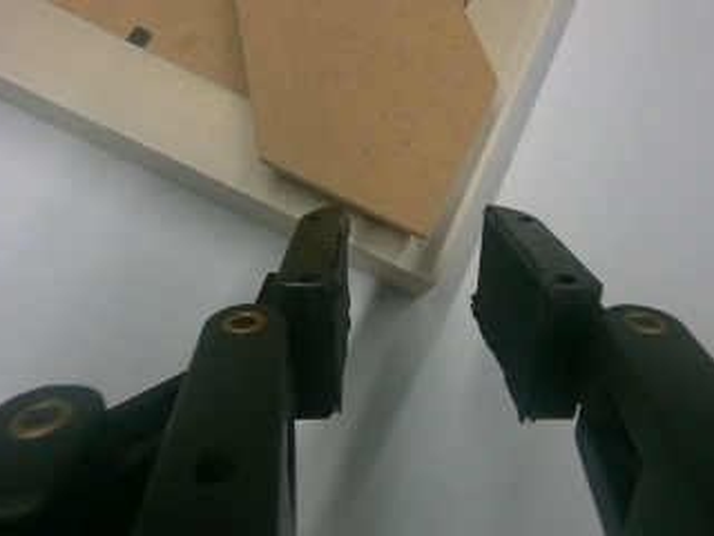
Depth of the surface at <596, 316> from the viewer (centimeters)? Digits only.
7.5

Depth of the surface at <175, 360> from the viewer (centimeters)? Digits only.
12.5

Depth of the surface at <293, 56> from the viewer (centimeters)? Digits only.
12.4

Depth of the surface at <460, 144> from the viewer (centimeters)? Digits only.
12.4

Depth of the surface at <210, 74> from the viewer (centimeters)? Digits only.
12.9

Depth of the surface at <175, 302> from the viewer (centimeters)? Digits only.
12.8

